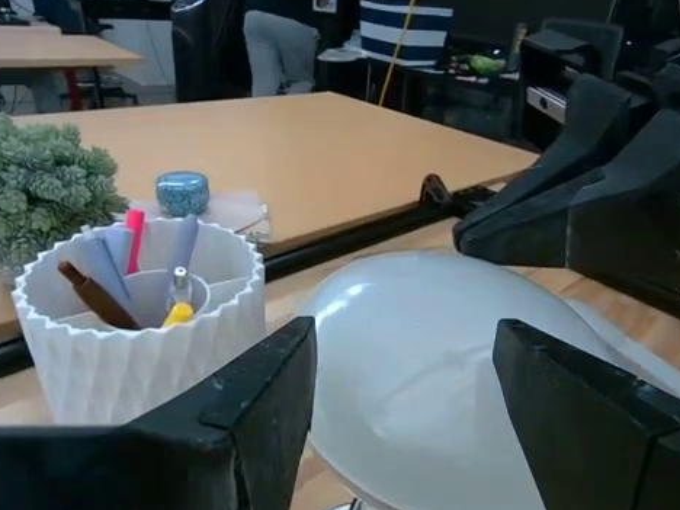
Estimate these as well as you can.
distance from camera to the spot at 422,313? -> 0.134 meters
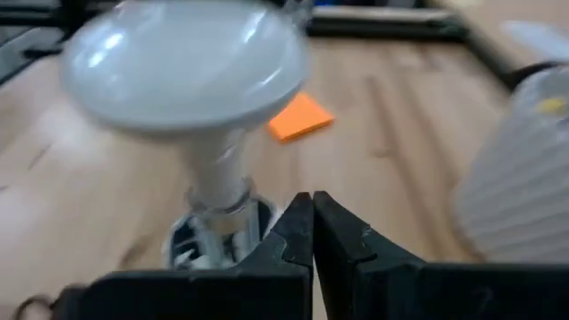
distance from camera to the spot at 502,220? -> 0.208 meters
